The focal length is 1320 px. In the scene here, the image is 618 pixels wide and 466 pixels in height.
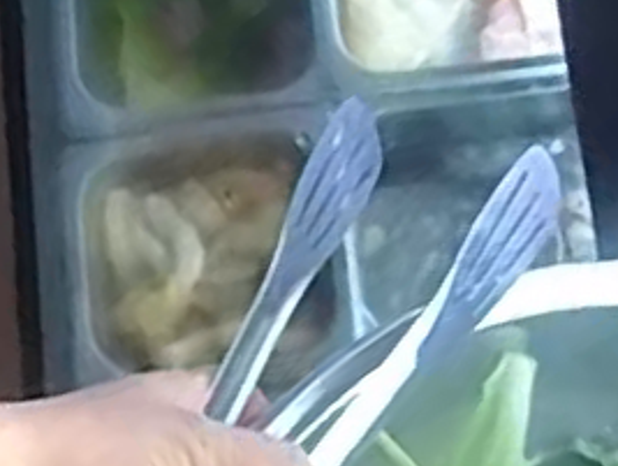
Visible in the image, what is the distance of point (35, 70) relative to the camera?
0.861 metres

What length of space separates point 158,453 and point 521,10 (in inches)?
23.78

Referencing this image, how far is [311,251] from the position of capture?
0.484 meters

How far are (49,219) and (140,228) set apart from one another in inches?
2.44

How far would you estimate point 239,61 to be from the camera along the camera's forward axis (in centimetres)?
95.3

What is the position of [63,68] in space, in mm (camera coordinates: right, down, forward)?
(-159, -107, 853)

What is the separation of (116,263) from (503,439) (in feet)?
1.302

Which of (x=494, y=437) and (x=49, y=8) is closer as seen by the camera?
(x=494, y=437)

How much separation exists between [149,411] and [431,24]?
0.582 meters

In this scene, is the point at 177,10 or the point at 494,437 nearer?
the point at 494,437

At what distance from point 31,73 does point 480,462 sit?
478 millimetres

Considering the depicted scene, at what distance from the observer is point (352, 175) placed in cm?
49.8

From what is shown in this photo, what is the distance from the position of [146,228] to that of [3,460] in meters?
0.475

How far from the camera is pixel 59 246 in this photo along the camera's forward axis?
2.787ft

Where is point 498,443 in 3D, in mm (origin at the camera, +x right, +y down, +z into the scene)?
(70, 78, 497)

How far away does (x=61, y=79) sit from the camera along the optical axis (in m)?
0.853

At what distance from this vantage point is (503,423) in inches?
19.58

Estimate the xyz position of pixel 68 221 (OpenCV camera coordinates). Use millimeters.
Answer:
(-156, -8, 850)

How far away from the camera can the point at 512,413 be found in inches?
19.60

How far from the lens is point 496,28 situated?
0.918 m
